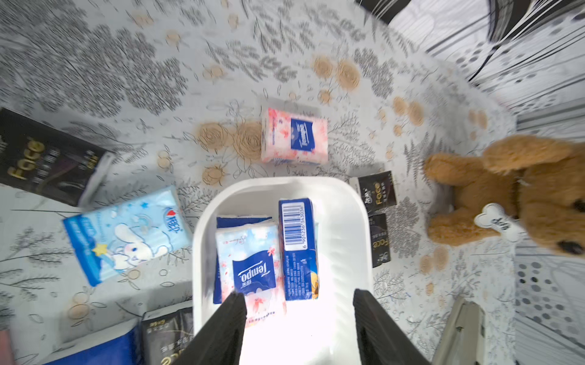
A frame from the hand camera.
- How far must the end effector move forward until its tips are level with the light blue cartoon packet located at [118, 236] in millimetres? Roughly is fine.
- 62 millimetres
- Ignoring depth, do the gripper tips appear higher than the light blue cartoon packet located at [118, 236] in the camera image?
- no
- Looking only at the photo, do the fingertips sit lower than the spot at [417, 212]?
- yes
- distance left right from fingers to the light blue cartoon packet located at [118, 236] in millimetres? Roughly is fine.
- 136 millimetres to the left
